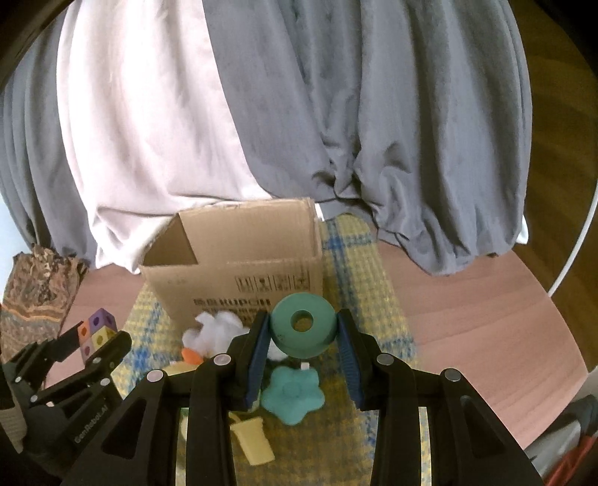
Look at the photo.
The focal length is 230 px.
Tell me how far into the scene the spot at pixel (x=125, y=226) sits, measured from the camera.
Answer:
Approx. 43 cm.
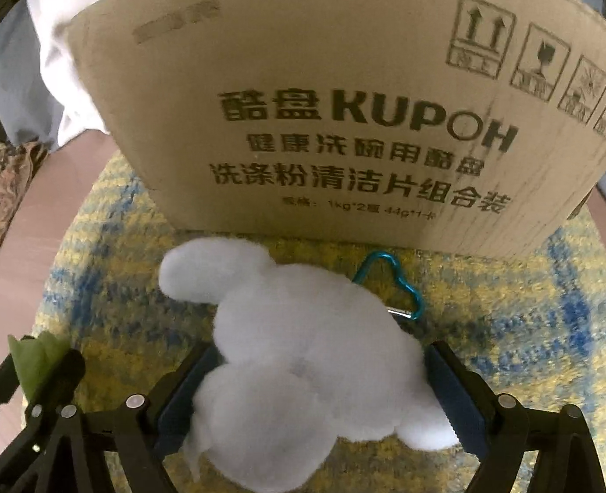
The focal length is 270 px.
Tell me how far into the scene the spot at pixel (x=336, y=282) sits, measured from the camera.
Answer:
Approx. 10 cm.
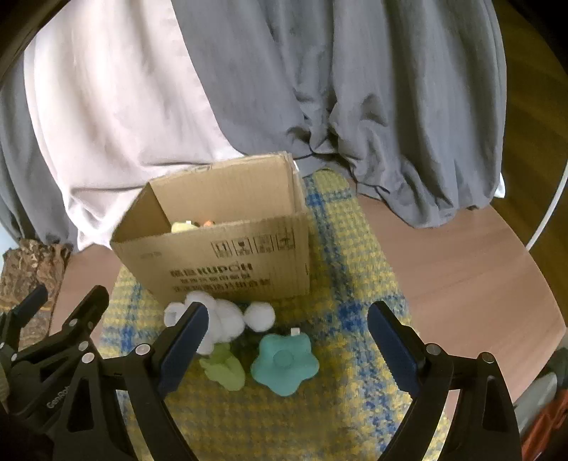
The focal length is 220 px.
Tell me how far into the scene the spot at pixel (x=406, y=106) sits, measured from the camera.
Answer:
Approx. 35 cm.
